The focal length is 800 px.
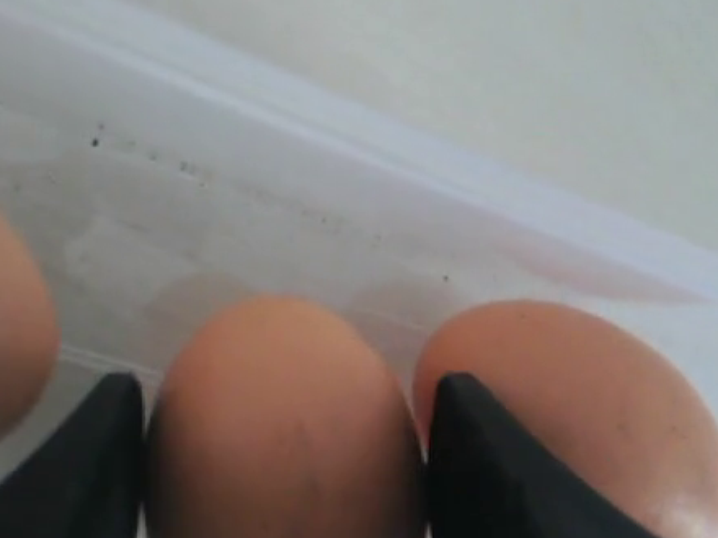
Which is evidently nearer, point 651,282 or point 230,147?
point 230,147

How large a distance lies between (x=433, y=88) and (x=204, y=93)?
0.048 meters

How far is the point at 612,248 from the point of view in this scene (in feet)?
0.606

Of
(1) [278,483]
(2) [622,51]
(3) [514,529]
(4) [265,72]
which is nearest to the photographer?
(3) [514,529]

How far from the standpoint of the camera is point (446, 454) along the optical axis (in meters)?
0.111

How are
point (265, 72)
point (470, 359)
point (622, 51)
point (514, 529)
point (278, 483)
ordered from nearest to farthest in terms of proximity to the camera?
point (514, 529), point (278, 483), point (470, 359), point (265, 72), point (622, 51)

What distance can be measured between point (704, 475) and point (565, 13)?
0.329 ft

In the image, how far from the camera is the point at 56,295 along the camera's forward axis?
0.140 meters

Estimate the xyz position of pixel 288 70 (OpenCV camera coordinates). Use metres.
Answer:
(-0.014, -0.039, 0.155)

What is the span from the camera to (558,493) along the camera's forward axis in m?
0.089

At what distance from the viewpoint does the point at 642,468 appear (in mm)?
122

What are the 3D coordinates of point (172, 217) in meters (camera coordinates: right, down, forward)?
(-0.035, -0.010, 0.147)

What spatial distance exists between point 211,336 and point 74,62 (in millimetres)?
57

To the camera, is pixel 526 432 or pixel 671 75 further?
pixel 671 75

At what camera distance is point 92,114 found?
0.462ft

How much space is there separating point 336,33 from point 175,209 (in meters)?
0.048

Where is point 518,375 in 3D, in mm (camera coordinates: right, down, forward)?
(24, 16, 127)

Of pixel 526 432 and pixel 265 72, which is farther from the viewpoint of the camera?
pixel 265 72

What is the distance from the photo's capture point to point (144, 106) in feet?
0.474

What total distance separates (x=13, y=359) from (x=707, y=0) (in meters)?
0.171

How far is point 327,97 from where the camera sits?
0.518ft

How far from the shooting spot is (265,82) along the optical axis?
0.153 meters

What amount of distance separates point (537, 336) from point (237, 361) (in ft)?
0.159
